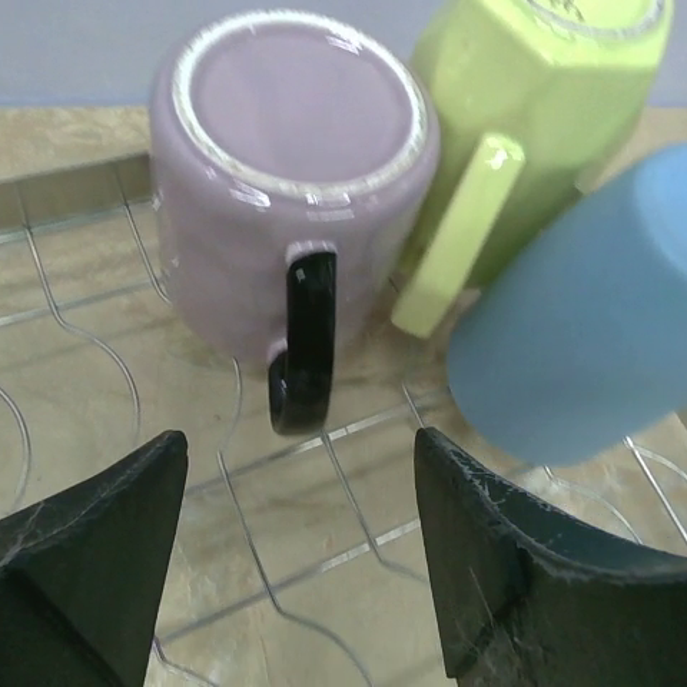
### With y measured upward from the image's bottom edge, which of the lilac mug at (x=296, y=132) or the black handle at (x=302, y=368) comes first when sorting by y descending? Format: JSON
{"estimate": "the lilac mug"}

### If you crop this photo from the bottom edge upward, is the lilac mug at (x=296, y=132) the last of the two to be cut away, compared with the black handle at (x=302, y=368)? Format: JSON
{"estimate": "yes"}

